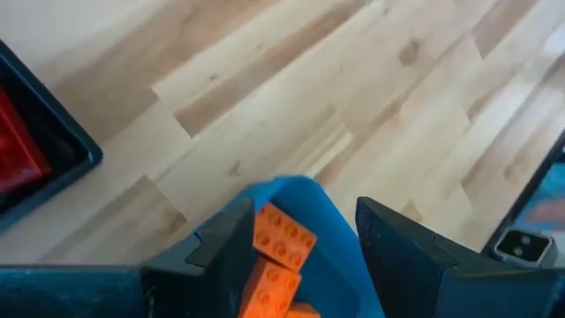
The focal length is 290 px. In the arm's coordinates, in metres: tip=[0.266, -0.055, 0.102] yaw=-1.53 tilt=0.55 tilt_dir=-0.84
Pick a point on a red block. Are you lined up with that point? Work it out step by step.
Red block: pixel (24, 167)
Where the gripper would land: (231, 185)
Error right in the picture ≈ -0.116 m
Error up in the picture ≈ 0.017 m
Picture right, in the arm's axes = (cos(yaw), sin(yaw)) = (cos(-1.53), sin(-1.53)) = (0.041, -0.999)
Picture up, in the arm's axes = (-sin(yaw), cos(yaw)) = (0.999, 0.041)
Move = error right × picture right + error up × picture up = -0.116 × (0.041, -0.999) + 0.017 × (0.999, 0.041) = (0.012, 0.117) m
Target = tip + move = (0.266, -0.055) + (0.012, 0.117) = (0.278, 0.062) m
Length of the move = √(0.012² + 0.117²) = 0.118 m
Lined up (within 0.02 m)? 0.118 ≥ 0.02, so no
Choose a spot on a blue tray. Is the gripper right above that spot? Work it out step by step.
Blue tray: pixel (336, 288)
Where the gripper would land: (231, 185)
Error right in the picture ≈ 0.095 m
Error up in the picture ≈ -0.098 m
Picture right, in the arm's axes = (cos(yaw), sin(yaw)) = (cos(-1.53), sin(-1.53)) = (0.041, -0.999)
Picture up, in the arm's axes = (-sin(yaw), cos(yaw)) = (0.999, 0.041)
Move = error right × picture right + error up × picture up = 0.095 × (0.041, -0.999) + (-0.098) × (0.999, 0.041) = (-0.094, -0.099) m
Target = tip + move = (0.266, -0.055) + (-0.094, -0.099) = (0.172, -0.154) m
Length of the move = √((-0.094)² + (-0.099)²) = 0.137 m
Lined up (within 0.02 m)? 0.137 ≥ 0.02, so no
